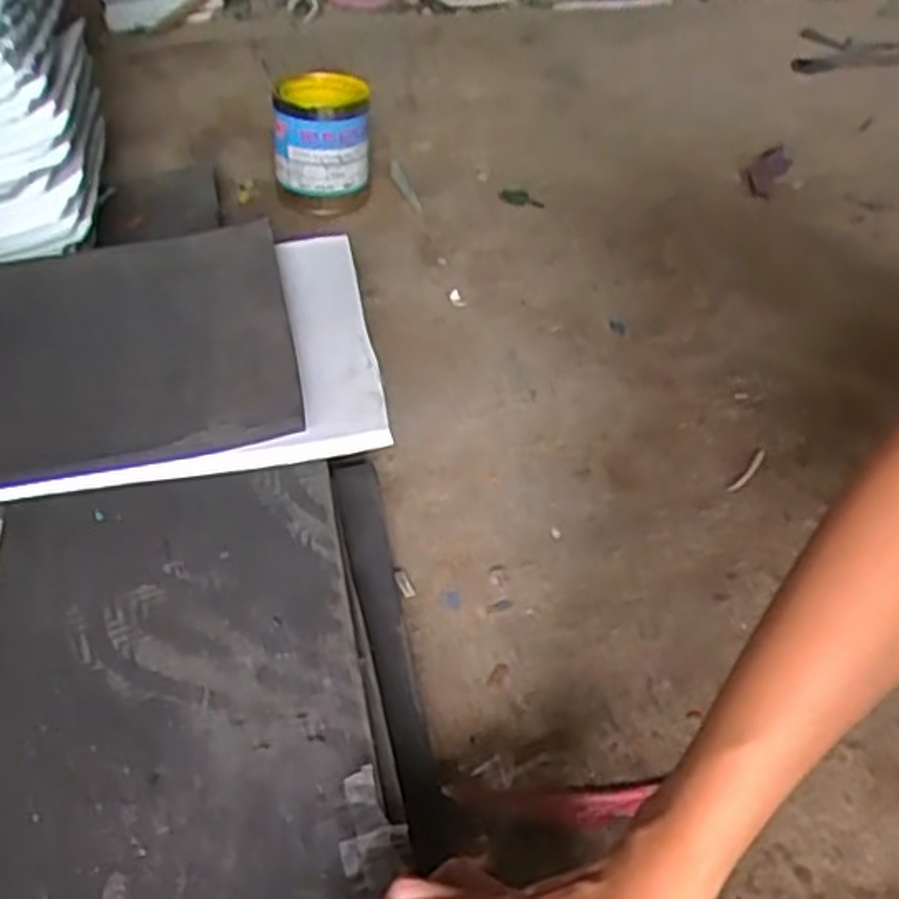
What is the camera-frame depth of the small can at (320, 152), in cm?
109.9
